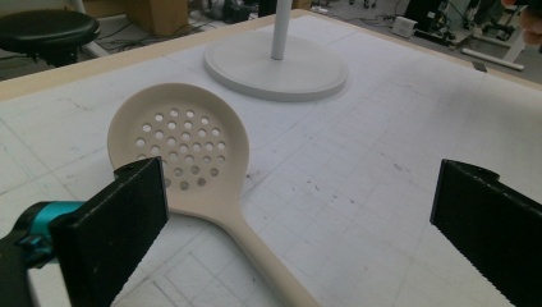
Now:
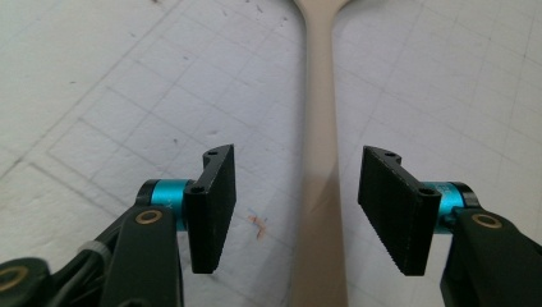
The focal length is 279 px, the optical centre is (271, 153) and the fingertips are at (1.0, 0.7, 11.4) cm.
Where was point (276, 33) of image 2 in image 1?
[329, 207]
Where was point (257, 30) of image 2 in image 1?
[315, 202]
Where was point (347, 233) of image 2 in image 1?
out of view
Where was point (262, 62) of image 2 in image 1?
[318, 227]
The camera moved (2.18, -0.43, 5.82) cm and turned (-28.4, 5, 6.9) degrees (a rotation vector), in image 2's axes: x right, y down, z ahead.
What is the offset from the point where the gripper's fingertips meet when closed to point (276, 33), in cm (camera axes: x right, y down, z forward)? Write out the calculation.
Match in image 1: (329, 207)
Lens distortion: small
Without the rotation = (329, 207) rotated by (28.4, -5, -6.9) degrees = (303, 60)
Parallax in x = 303 - 276 = 27 px
Pixels from centre = 303 - 271 = 32 px
Depth = (focal length × move right - pixels from centre × move ahead) / parallax = (279 × 2.18 - 32 × 5.82) / 27 = (608.22 - 186.24) / 27 = 421.98 / 27 = 15.6 cm
Right of the camera = (x - centre x) × depth / focal length = (276 - 271) × 15.6 / 279 = 0.3 cm
Down from the camera = (y - centre y) × depth / focal length = (33 - 153) × 15.6 / 279 = -6.7 cm
From the fingertips = (right, down, depth) - fingertips = (0.3, -6.7, 15.6) - (1.0, 0.7, 11.4) = (-0.7, -7.4, 4.2) cm
Between the fingers? no
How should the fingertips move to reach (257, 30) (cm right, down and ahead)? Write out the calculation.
Match in image 1: (315, 202)
Lens distortion: small
Without the rotation = (315, 202) rotated by (28.4, -5, -6.9) degrees = (288, 56)
Parallax in x = 288 - 257 = 31 px
Pixels from centre = 288 - 271 = 17 px
Depth = (focal length × move right - pixels from centre × move ahead) / parallax = (279 × 2.18 - 17 × 5.82) / 31 = (608.22 - 98.94) / 31 = 509.28 / 31 = 16.4 cm
Right of the camera = (x - centre x) × depth / focal length = (257 - 271) × 16.4 / 279 = -0.8 cm
Down from the camera = (y - centre y) × depth / focal length = (30 - 153) × 16.4 / 279 = -7.2 cm
From the fingertips = (right, down, depth) - fingertips = (-0.8, -7.2, 16.4) - (1.0, 0.7, 11.4) = (-1.8, -7.9, 5.0) cm
Between the fingers? no
